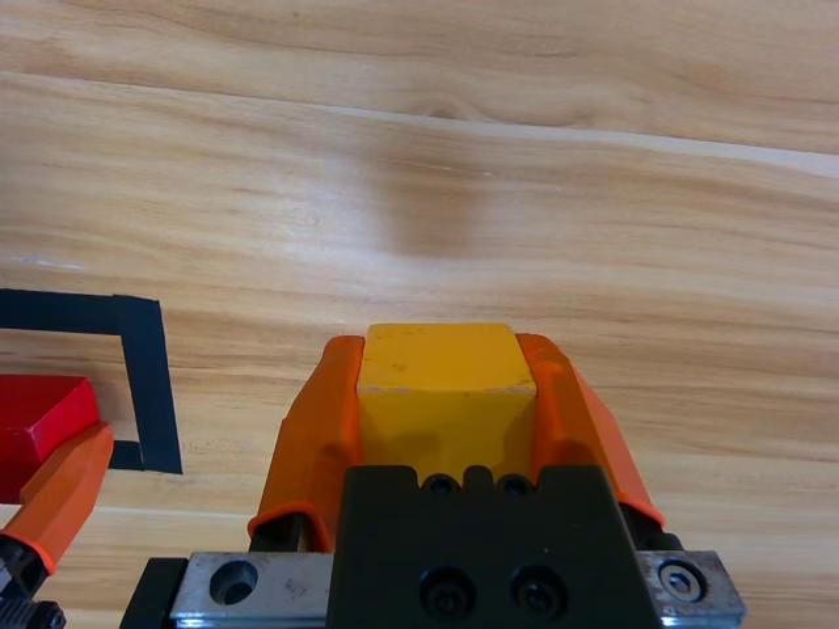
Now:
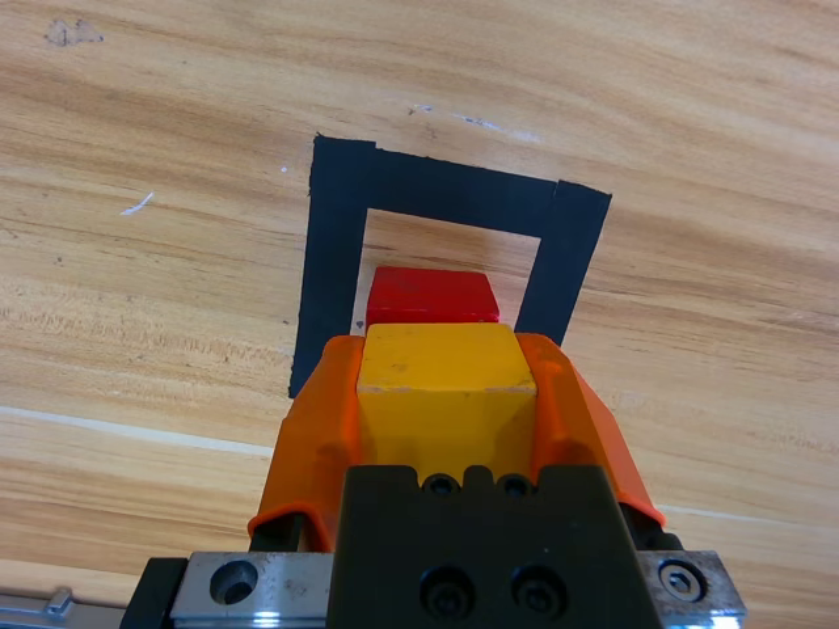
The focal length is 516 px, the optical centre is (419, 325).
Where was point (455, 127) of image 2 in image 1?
[19, 266]
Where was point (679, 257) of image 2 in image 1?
[234, 339]
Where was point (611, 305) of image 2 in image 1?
[199, 377]
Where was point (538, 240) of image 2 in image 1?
[118, 338]
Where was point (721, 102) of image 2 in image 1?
[210, 229]
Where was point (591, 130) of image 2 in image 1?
[121, 258]
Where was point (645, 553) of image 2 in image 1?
on the gripper
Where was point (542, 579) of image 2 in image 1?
on the gripper
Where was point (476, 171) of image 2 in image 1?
[49, 294]
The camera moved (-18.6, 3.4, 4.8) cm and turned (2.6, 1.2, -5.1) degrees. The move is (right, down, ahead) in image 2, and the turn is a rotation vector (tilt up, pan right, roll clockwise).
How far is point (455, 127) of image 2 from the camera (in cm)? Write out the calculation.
Match in image 1: (19, 266)
Lens distortion: small
With the camera's turn undone = (19, 266) rotated by (-2.6, -1.2, 5.1) degrees = (10, 253)
Parallax in x = 10 - 455 = -445 px
Pixels from centre = 10 - 419 = -409 px
Depth = (focal length × move right - pixels from centre × move ahead) / parallax = (516 × (-18.6) - (-409) × 4.8) / (-445) = (-9597.6 - (-1963.2)) / (-445) = -7634.4 / (-445) = 17.2 cm
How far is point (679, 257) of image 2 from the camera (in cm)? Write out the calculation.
Match in image 1: (234, 339)
Lens distortion: small
With the camera's turn undone = (234, 339) rotated by (-2.6, -1.2, 5.1) degrees = (220, 345)
Parallax in x = 220 - 679 = -459 px
Pixels from centre = 220 - 419 = -199 px
Depth = (focal length × move right - pixels from centre × move ahead) / parallax = (516 × (-18.6) - (-199) × 4.8) / (-459) = (-9597.6 - (-955.2)) / (-459) = -8642.4 / (-459) = 18.8 cm
